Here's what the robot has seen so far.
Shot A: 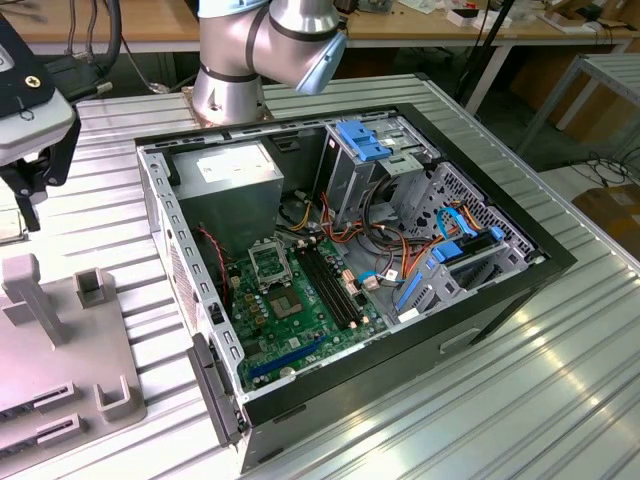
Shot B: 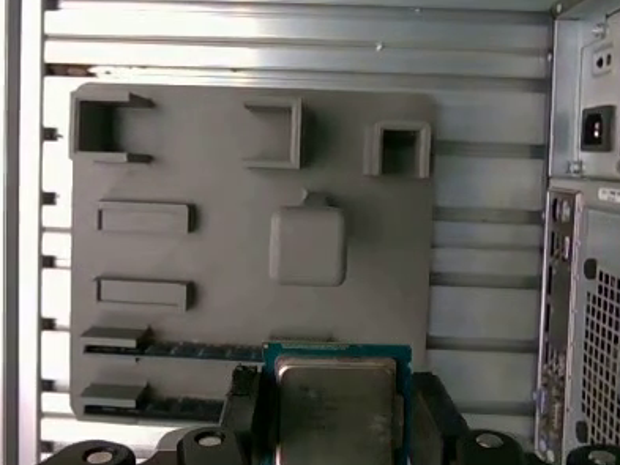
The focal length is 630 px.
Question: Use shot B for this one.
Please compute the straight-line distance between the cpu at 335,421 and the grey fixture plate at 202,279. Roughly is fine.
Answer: About 236mm

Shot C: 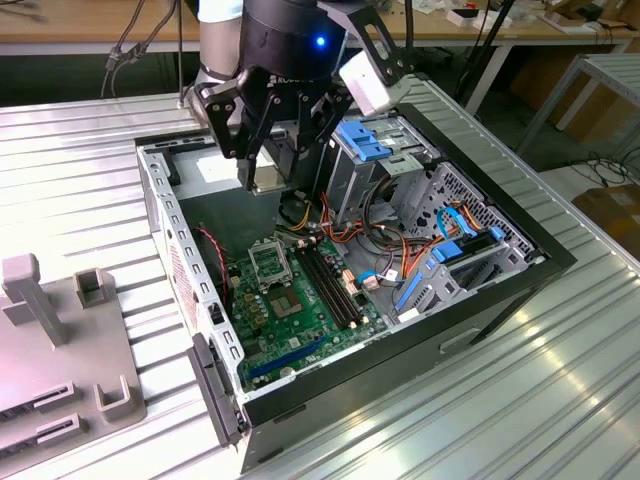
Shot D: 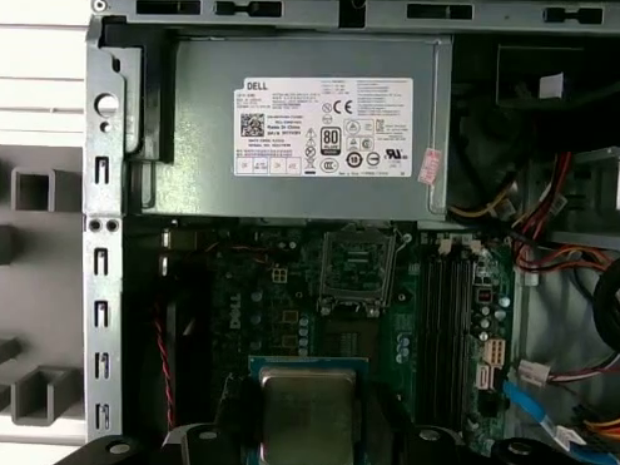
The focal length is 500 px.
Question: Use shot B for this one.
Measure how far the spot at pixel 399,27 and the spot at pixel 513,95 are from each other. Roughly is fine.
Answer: About 79mm

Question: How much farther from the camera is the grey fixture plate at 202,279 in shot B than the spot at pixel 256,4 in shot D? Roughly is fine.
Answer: 177mm

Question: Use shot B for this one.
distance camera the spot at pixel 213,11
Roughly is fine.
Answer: About 371mm

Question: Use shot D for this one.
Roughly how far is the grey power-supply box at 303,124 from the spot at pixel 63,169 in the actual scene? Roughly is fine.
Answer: About 236mm

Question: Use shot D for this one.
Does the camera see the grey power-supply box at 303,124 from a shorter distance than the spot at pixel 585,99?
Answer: Yes

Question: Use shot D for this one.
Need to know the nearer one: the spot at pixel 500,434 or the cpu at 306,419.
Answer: The cpu at 306,419

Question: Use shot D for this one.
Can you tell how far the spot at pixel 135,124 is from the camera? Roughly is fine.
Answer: About 202mm

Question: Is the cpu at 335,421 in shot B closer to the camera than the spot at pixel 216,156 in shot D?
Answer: Yes

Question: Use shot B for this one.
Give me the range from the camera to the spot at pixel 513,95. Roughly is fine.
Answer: About 368mm

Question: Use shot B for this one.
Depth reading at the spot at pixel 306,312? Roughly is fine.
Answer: About 382mm

